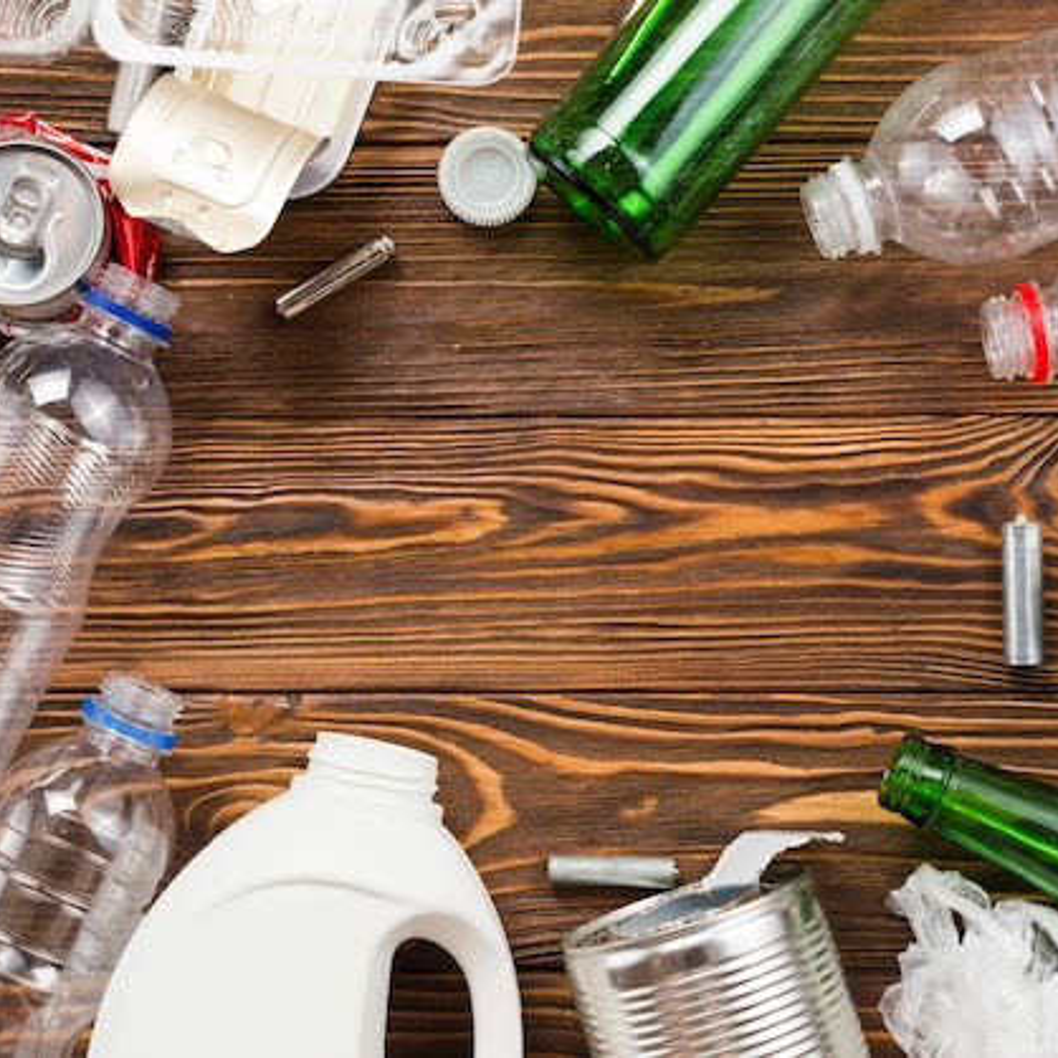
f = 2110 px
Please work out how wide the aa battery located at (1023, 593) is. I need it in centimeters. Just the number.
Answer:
1.3
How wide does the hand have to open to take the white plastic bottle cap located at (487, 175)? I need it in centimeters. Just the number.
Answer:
3.2
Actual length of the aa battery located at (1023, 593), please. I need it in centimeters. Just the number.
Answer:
4.9
